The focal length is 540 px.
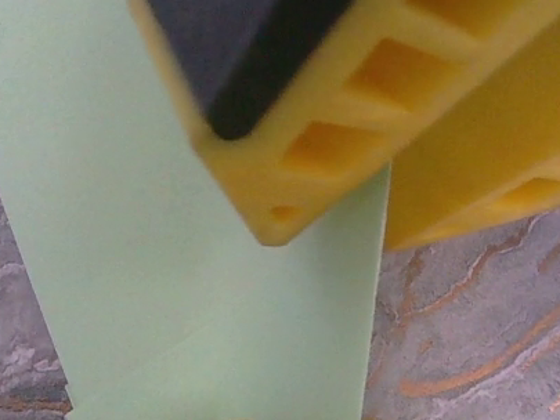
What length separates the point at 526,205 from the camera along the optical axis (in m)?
0.089

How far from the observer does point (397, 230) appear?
0.094 meters

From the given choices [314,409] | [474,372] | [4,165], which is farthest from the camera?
[4,165]

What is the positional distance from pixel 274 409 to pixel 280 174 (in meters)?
0.050

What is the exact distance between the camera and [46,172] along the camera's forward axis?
128 mm

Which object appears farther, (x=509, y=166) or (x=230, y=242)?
(x=230, y=242)

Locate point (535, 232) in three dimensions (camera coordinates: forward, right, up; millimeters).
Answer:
(117, 56, -5)

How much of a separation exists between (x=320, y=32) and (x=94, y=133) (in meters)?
0.101

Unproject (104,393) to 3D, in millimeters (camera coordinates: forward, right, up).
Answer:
(108, -36, -37)

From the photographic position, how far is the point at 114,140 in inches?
5.11

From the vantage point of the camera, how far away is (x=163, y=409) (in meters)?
0.106

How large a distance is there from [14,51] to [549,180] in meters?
0.129

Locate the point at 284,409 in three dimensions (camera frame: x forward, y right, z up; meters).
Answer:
(0.091, 0.001, -0.034)

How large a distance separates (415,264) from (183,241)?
0.166 feet

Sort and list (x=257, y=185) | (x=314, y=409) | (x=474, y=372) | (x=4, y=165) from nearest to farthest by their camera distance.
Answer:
1. (x=257, y=185)
2. (x=314, y=409)
3. (x=474, y=372)
4. (x=4, y=165)

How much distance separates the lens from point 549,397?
0.104 metres

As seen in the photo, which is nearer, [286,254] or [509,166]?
[509,166]

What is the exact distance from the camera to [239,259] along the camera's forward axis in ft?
0.362

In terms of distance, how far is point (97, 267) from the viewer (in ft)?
0.388

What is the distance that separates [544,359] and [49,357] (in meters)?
0.103

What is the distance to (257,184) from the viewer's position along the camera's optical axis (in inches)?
2.40

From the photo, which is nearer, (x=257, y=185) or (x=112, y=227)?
(x=257, y=185)
